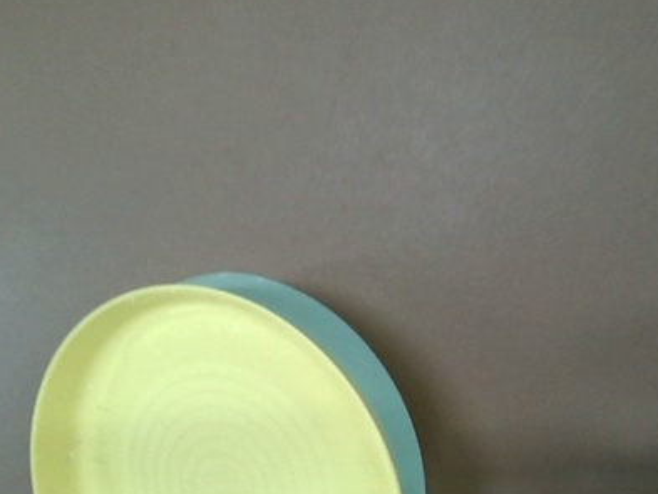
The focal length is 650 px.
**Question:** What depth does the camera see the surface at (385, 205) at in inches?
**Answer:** 10.7

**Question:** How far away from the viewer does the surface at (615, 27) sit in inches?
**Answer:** 9.0

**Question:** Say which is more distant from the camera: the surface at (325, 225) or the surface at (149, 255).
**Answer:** surface at (149, 255)

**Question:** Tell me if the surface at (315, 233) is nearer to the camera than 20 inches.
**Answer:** Yes.

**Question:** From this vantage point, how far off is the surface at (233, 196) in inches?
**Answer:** 12.0

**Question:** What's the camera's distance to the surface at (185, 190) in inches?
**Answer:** 12.4

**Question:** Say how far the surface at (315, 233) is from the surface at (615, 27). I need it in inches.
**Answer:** 5.6

